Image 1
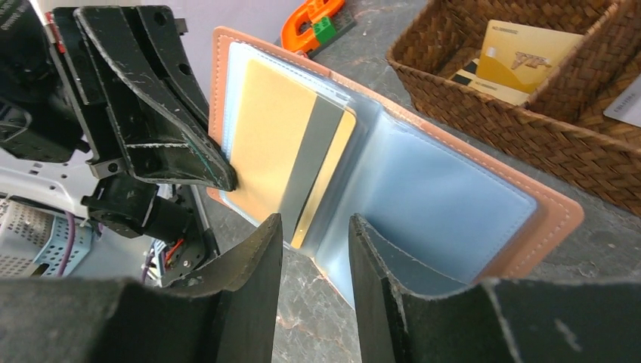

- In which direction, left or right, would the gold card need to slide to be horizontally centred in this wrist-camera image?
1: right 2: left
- 2
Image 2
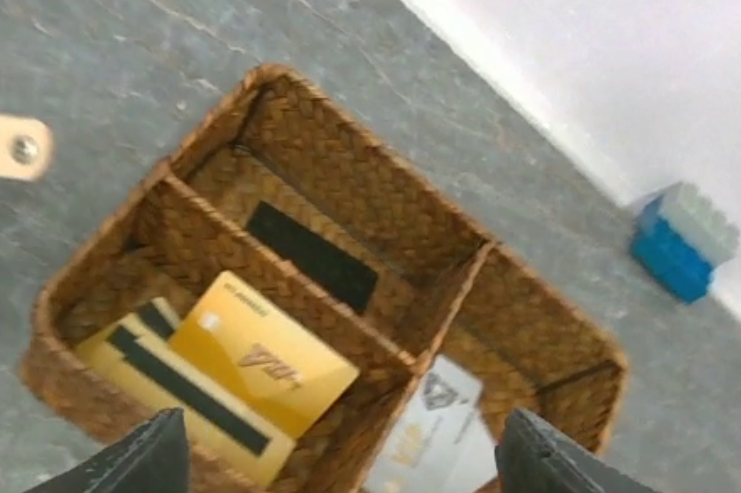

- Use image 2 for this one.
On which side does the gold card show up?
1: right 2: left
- 2
